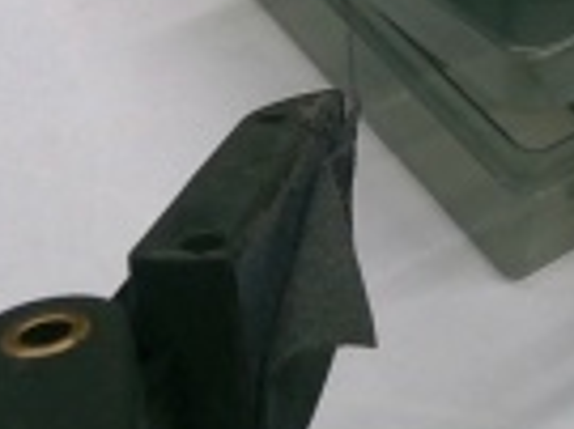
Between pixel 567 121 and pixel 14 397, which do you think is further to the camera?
pixel 567 121

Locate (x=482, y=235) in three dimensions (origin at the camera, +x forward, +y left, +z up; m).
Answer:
(0.192, -0.041, -0.005)

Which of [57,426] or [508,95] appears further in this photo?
[508,95]

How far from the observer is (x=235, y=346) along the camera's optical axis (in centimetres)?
7.5

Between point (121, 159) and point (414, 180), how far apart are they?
0.218 ft

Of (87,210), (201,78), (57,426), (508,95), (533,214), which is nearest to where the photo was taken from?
(57,426)

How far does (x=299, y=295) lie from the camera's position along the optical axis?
0.287ft

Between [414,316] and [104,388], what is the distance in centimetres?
12.6

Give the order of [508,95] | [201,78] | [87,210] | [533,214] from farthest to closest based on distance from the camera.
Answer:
[201,78]
[87,210]
[533,214]
[508,95]

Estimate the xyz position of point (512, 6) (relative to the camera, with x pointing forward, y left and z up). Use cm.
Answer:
(15.6, -3.9, 3.6)

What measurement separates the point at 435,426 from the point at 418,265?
37 millimetres

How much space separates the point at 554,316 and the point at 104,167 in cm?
10.6

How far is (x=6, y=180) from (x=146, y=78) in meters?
0.041

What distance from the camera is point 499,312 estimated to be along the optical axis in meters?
0.187

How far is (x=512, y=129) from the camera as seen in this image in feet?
0.531

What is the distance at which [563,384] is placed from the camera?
175 mm

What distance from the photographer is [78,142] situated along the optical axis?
0.752 feet

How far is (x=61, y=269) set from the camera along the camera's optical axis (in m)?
0.205

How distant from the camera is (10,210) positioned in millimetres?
217

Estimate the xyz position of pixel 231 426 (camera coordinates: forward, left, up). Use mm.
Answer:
(78, 4, -17)

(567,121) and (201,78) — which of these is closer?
(567,121)

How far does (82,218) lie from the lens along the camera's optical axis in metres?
0.214

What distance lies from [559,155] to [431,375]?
0.162 feet
